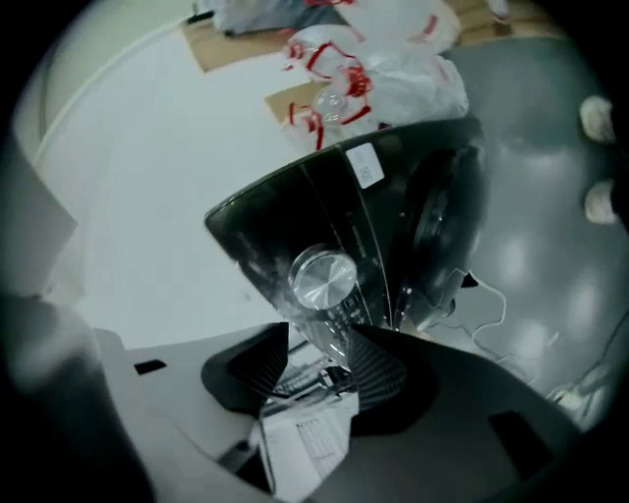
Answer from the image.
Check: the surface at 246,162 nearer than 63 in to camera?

Yes.

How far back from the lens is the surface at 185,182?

56 cm.

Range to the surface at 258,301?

98 cm.

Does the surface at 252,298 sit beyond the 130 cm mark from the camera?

No.

